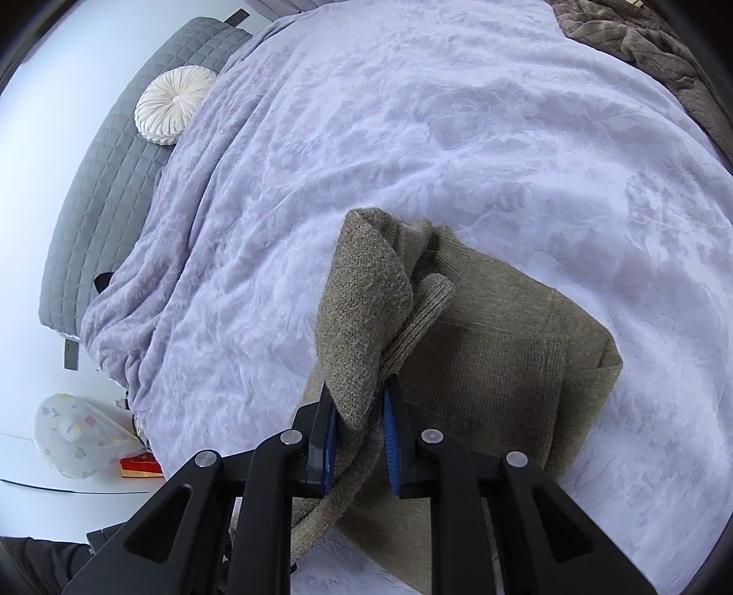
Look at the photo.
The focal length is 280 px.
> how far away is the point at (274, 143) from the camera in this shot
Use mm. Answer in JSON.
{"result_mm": 457}
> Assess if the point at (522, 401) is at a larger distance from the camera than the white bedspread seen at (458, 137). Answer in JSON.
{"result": false}
